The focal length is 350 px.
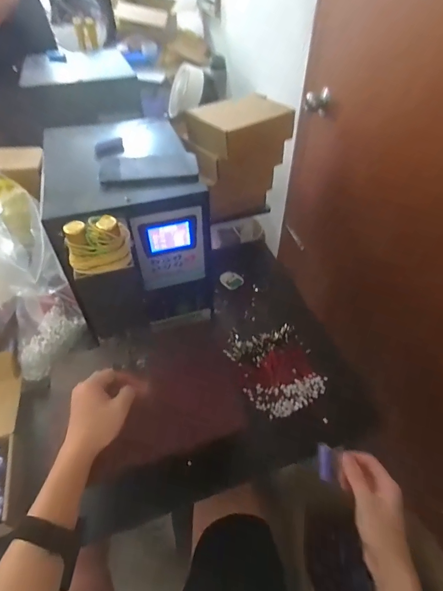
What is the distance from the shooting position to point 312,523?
1.160m

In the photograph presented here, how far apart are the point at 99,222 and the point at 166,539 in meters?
1.064

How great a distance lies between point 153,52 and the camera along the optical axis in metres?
1.821

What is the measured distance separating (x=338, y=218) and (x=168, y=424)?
2.311 ft

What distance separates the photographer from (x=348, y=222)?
0.928m

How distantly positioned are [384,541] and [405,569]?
0.030m

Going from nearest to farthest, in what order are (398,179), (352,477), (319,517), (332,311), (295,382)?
(352,477), (295,382), (398,179), (332,311), (319,517)

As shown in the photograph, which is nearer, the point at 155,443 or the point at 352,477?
the point at 352,477

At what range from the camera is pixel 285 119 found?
83.0cm

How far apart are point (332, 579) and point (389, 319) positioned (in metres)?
0.829

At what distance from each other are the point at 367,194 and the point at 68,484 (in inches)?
32.46

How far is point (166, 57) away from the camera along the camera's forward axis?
1.893m

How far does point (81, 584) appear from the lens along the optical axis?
1.991 ft

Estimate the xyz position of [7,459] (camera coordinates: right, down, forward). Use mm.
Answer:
(-334, 255, 576)

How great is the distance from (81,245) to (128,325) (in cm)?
27.4

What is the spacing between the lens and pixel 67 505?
0.437 meters

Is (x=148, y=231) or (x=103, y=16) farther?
(x=103, y=16)

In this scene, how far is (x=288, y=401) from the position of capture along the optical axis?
649 millimetres

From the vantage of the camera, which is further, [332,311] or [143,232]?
[332,311]

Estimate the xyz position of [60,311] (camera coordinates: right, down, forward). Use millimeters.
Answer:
(-285, 27, 639)

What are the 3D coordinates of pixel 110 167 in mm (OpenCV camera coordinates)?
(-165, -192, 525)

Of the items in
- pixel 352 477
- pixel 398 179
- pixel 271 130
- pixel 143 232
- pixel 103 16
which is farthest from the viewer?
pixel 103 16

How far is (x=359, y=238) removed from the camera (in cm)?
87.5
